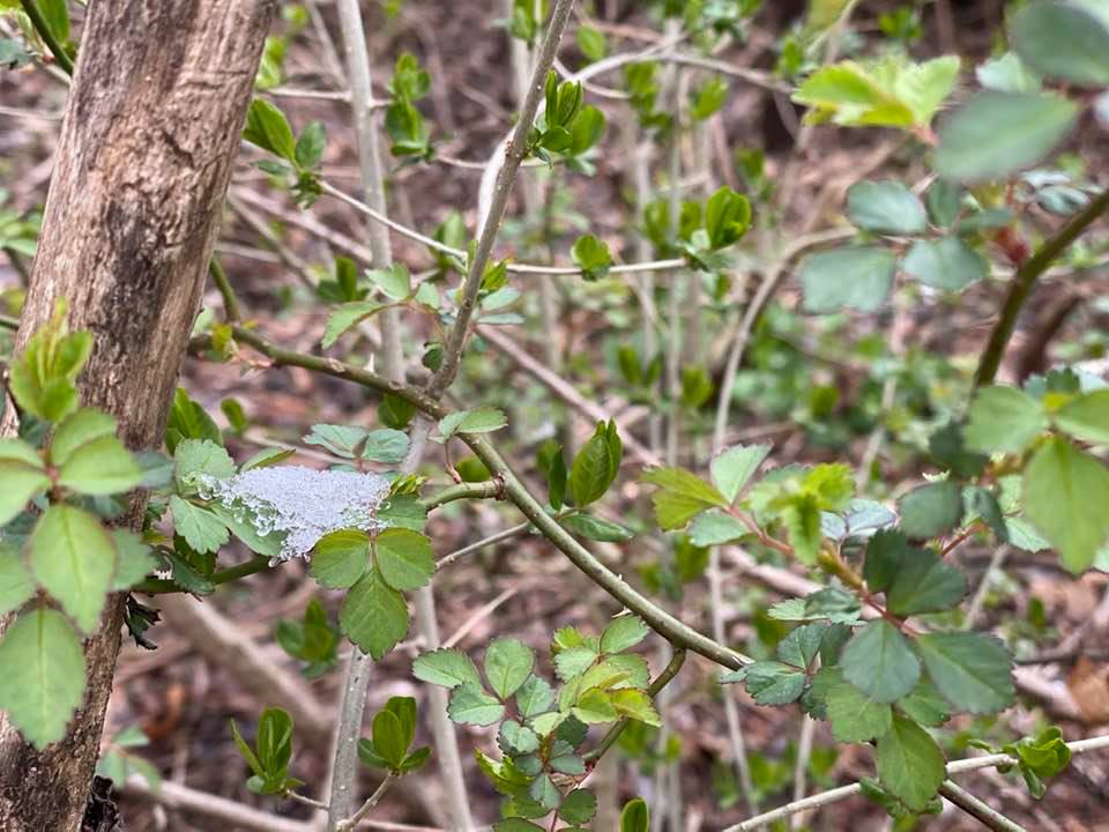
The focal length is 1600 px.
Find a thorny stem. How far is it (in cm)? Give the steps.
Pixel: (515, 497)
Edges: (238, 326), (746, 663)
Span in the image = √((746 - 238)² + (663 - 326)²) = 610 px
Actual span ≈ 17.2 cm
Distance from the camera = focal length × actual span / span in the image = 1600 × 17.2 / 610 = 45.1 cm
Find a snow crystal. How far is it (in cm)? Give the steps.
Pixel: (300, 503)
Edges: (201, 496), (379, 505)
Span in the image = √((379 - 201)² + (505 - 496)²) = 178 px
Actual span ≈ 5.0 cm
Distance from the camera = focal length × actual span / span in the image = 1600 × 5.0 / 178 = 44.9 cm
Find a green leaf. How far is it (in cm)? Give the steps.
Pixel: (1003, 134)
Edges: (935, 158), (1078, 108)
Span in the image = √((1078 - 935)² + (158 - 108)²) = 151 px
Actual span ≈ 3.1 cm
Distance from the camera = focal length × actual span / span in the image = 1600 × 3.1 / 151 = 32.8 cm
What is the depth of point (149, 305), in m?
0.41
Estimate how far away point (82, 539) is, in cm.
35.6
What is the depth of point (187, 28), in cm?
40.7
